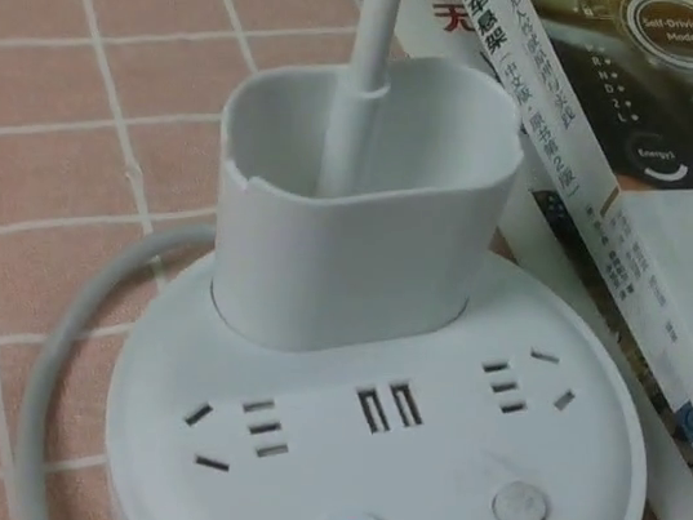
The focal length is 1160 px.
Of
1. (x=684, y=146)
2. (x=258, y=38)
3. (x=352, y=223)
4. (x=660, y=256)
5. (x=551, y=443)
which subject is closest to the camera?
(x=352, y=223)

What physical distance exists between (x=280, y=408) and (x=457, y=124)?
3.26 inches

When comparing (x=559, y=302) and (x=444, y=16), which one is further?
(x=444, y=16)

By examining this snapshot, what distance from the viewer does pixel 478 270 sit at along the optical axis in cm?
30.0

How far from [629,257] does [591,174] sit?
0.033m

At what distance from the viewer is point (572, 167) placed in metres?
0.368

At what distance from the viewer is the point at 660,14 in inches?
16.06

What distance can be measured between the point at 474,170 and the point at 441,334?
0.151 feet

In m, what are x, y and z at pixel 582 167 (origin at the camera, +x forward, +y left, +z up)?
(0.363, -0.074, 0.029)

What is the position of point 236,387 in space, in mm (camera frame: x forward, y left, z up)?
(288, 27, -32)

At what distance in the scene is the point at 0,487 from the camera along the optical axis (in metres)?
0.298

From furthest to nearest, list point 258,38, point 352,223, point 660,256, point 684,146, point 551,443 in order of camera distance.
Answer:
point 258,38 > point 684,146 > point 660,256 > point 551,443 > point 352,223

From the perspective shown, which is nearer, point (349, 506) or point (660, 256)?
point (349, 506)

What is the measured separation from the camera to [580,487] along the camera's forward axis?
0.281 meters

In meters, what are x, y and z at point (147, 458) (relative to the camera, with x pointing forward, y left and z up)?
(0.274, 0.046, -0.047)

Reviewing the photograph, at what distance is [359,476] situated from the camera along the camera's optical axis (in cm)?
27.5

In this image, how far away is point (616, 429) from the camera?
297 mm

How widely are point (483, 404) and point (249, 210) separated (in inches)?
3.16

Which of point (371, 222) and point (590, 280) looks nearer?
point (371, 222)

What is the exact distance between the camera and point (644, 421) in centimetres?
33.0

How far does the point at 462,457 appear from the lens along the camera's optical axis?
28.2 centimetres

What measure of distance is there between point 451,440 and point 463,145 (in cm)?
7.4

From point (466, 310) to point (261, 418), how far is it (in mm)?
67
